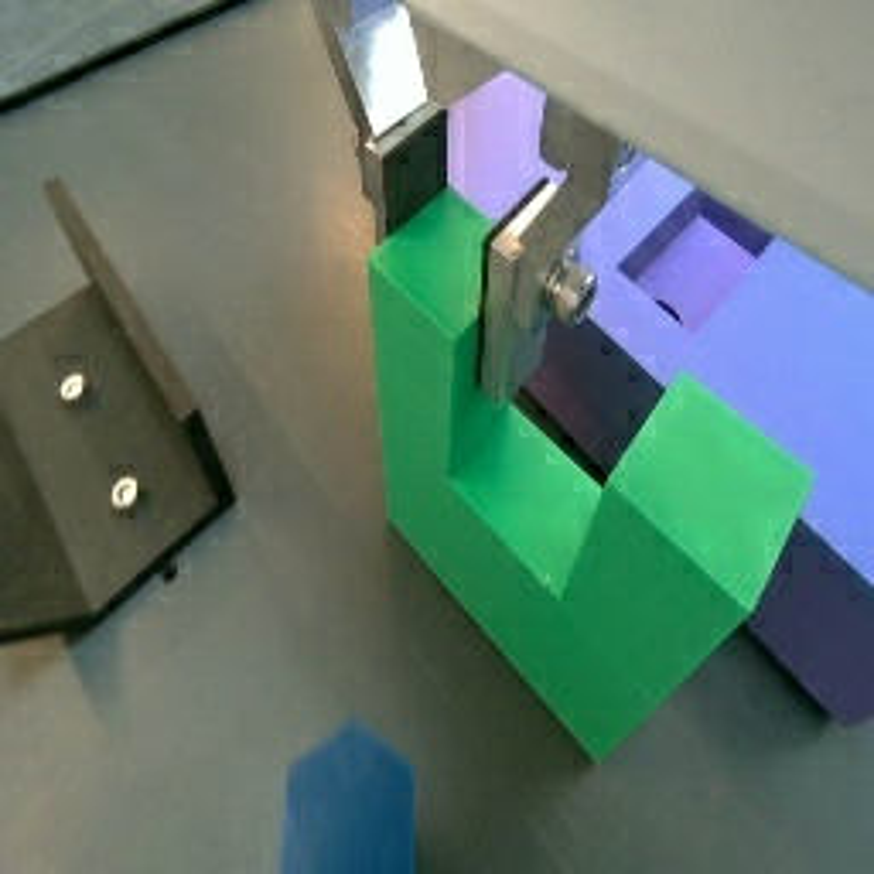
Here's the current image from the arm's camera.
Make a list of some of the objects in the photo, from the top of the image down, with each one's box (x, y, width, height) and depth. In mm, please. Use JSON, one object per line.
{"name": "purple block", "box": [529, 160, 345, 564], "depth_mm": 225}
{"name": "black metal bracket", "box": [0, 181, 236, 461], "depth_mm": 213}
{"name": "blue plastic part", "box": [280, 724, 133, 150], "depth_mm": 82}

